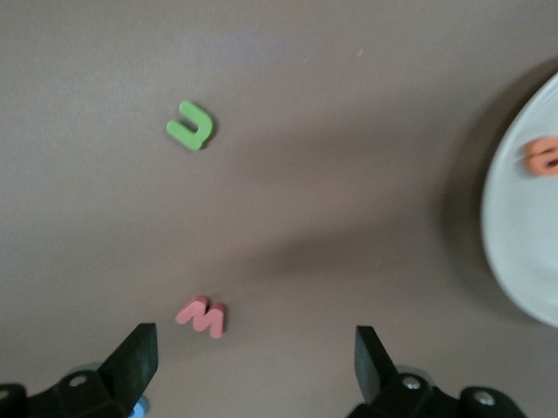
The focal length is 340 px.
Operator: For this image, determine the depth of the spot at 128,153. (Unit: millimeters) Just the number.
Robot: 220
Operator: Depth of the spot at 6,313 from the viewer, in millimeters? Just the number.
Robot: 253
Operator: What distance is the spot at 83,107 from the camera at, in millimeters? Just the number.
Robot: 212
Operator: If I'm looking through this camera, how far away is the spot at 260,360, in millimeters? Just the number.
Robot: 268
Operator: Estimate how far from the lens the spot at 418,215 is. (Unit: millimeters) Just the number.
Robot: 234
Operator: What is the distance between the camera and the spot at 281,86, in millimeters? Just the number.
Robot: 210
